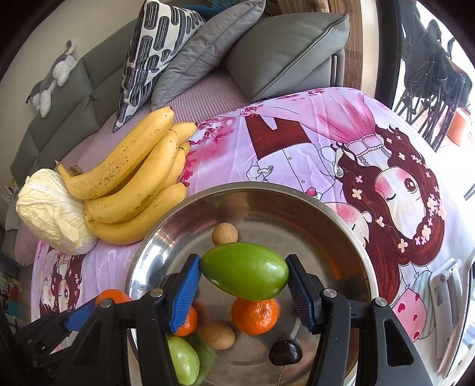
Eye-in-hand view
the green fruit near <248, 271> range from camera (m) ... 0.097
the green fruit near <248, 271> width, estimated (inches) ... 1.3
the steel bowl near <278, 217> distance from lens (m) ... 0.177
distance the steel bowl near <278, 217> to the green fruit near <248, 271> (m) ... 0.090
